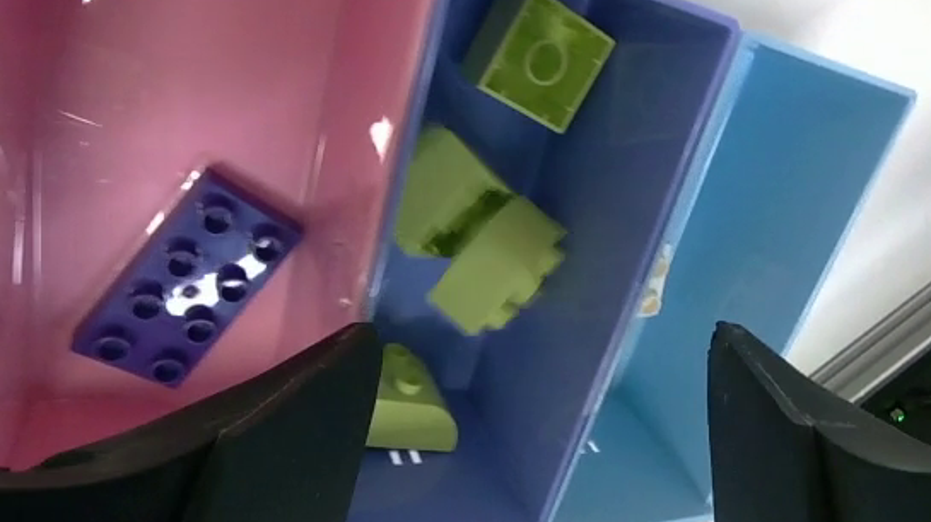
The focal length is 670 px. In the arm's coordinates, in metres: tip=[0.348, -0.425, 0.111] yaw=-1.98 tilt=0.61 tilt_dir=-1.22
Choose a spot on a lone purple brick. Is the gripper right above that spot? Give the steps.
Lone purple brick: at (185, 273)
Where the gripper would land: (430, 234)
Error right in the image ≈ -0.068 m
Error up in the image ≈ -0.004 m
Image right, in the arm's axes = (cos(yaw), sin(yaw)) = (cos(-1.98), sin(-1.98)) = (-0.398, -0.917)
Image up, in the arm's axes = (-sin(yaw), cos(yaw)) = (0.917, -0.398)
Move = error right × image right + error up × image up = -0.068 × (-0.398, -0.917) + (-0.004) × (0.917, -0.398) = (0.023, 0.064) m
Target = tip + move = (0.348, -0.425) + (0.023, 0.064) = (0.371, -0.361) m
Length of the move = √(0.023² + 0.064²) = 0.068 m
Lined up (within 0.02 m)? 0.068 ≥ 0.02, so no
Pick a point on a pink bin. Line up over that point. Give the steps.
Pink bin: at (205, 57)
Where the gripper would land: (430, 234)
Error right in the image ≈ -0.051 m
Error up in the image ≈ 0.052 m
Image right, in the arm's axes = (cos(yaw), sin(yaw)) = (cos(-1.98), sin(-1.98)) = (-0.398, -0.917)
Image up, in the arm's axes = (-sin(yaw), cos(yaw)) = (0.917, -0.398)
Move = error right × image right + error up × image up = -0.051 × (-0.398, -0.917) + 0.052 × (0.917, -0.398) = (0.068, 0.026) m
Target = tip + move = (0.348, -0.425) + (0.068, 0.026) = (0.416, -0.399) m
Length of the move = √(0.068² + 0.026²) = 0.073 m
Lined up to begin with (within 0.02 m)? 0.073 ≥ 0.02, so no
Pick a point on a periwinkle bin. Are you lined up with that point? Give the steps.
Periwinkle bin: at (636, 193)
Where the gripper would land: (430, 234)
Error right in the image ≈ 0.048 m
Error up in the image ≈ 0.017 m
Image right, in the arm's axes = (cos(yaw), sin(yaw)) = (cos(-1.98), sin(-1.98)) = (-0.398, -0.917)
Image up, in the arm's axes = (-sin(yaw), cos(yaw)) = (0.917, -0.398)
Move = error right × image right + error up × image up = 0.048 × (-0.398, -0.917) + 0.017 × (0.917, -0.398) = (-0.004, -0.051) m
Target = tip + move = (0.348, -0.425) + (-0.004, -0.051) = (0.344, -0.476) m
Length of the move = √((-0.004)² + (-0.051)²) = 0.051 m
Lined up (within 0.02 m)? 0.051 ≥ 0.02, so no
